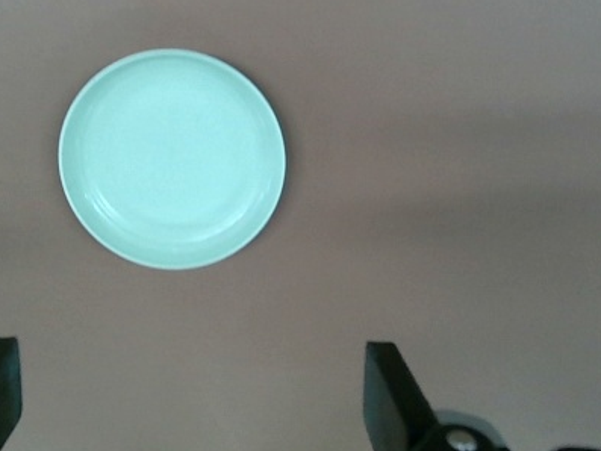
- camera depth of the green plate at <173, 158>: 53.2 cm
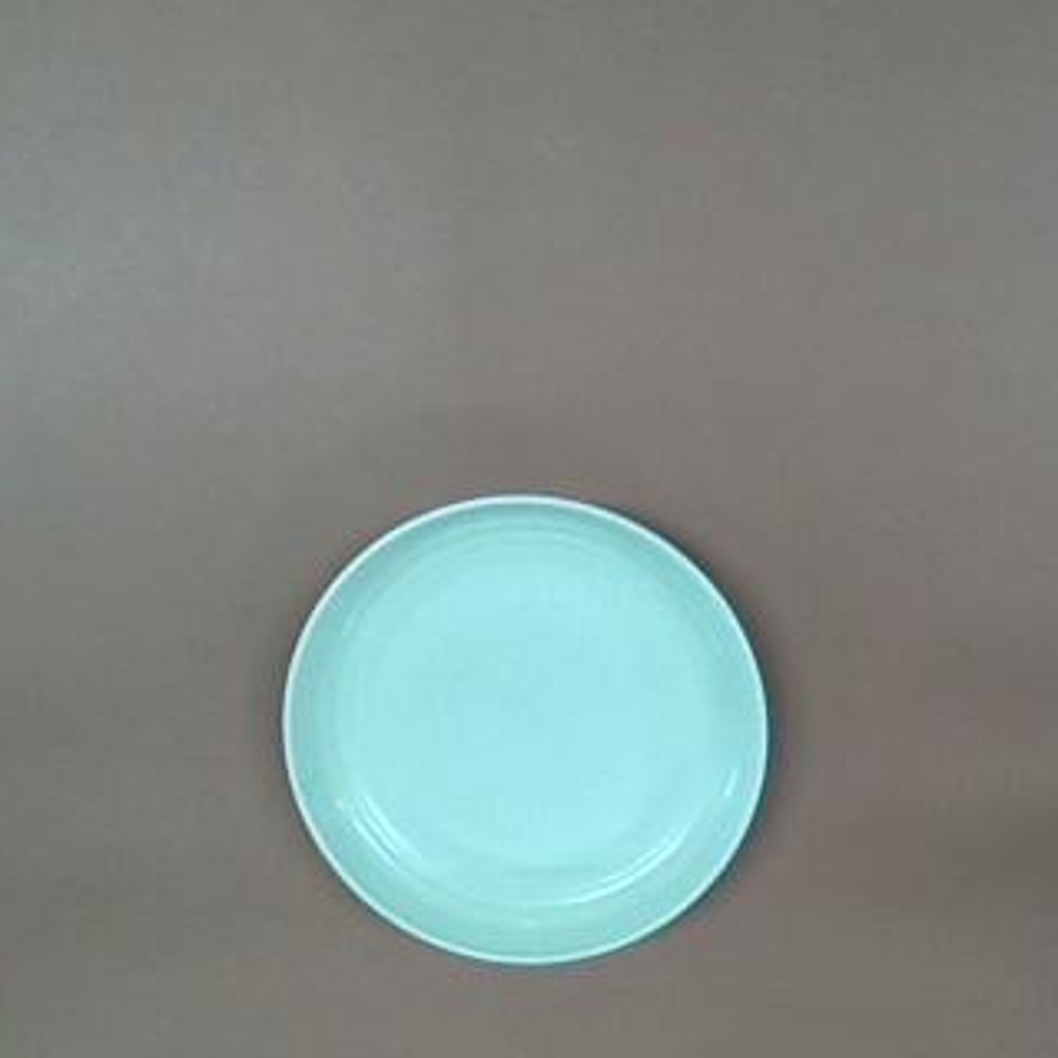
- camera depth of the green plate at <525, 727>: 54.6 cm
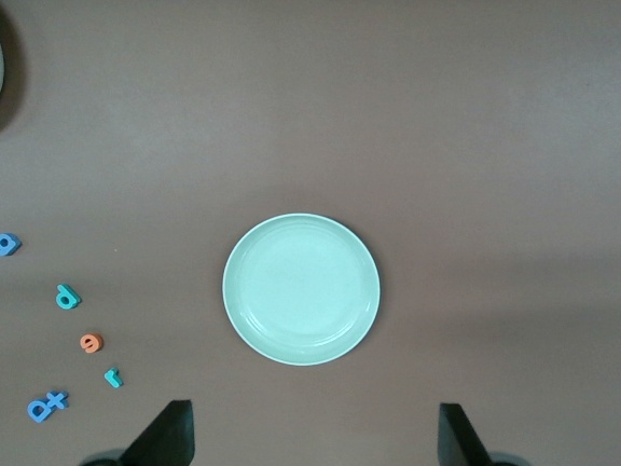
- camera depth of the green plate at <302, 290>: 54.6 cm
